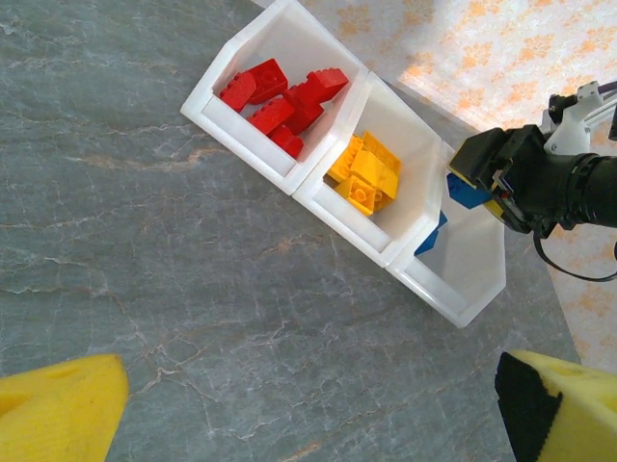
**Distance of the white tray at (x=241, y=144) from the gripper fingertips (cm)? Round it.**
27 centimetres

